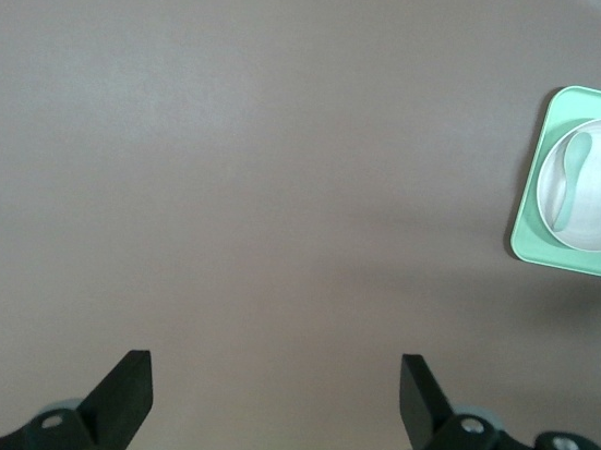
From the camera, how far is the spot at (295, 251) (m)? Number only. 0.639
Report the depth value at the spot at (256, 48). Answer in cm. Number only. 59.1
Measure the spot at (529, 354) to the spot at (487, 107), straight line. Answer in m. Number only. 0.400
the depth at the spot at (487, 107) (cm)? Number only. 61.3
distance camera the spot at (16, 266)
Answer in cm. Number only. 63.2
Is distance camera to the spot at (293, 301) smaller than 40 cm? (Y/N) N
